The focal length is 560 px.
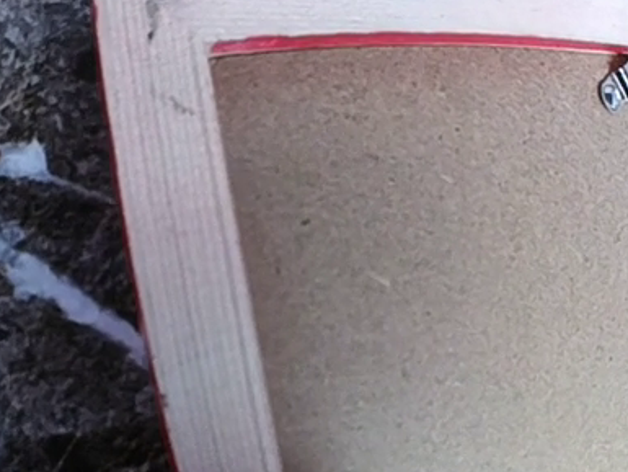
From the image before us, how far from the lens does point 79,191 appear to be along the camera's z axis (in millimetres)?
86

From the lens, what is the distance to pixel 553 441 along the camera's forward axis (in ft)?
0.379

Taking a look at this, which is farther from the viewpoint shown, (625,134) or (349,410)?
(625,134)

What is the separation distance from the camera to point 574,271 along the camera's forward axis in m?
0.118

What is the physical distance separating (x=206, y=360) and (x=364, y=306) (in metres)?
0.031

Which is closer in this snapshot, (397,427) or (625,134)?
(397,427)

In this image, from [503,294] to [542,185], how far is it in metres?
0.026

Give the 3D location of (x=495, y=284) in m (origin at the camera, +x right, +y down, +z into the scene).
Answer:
(0.037, 0.009, 0.110)

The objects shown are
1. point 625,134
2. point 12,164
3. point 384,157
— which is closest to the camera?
point 12,164

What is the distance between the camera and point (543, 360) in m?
0.114

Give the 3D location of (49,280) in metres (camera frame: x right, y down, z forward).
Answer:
(-0.043, 0.007, 0.084)

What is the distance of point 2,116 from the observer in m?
0.081

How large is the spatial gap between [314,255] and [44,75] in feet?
0.182

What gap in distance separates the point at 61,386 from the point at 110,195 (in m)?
0.033

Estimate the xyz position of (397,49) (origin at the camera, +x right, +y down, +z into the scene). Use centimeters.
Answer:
(1.6, -3.6, 10.4)

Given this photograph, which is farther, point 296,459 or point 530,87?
point 530,87

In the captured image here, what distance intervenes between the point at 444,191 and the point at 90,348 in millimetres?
71

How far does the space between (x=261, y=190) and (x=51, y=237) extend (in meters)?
0.036

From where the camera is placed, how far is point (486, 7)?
4.12 inches

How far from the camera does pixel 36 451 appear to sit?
0.081 meters

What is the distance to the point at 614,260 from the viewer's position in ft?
0.406

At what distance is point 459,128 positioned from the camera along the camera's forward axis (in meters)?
0.108

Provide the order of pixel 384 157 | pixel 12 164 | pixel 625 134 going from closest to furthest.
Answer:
pixel 12 164 < pixel 384 157 < pixel 625 134
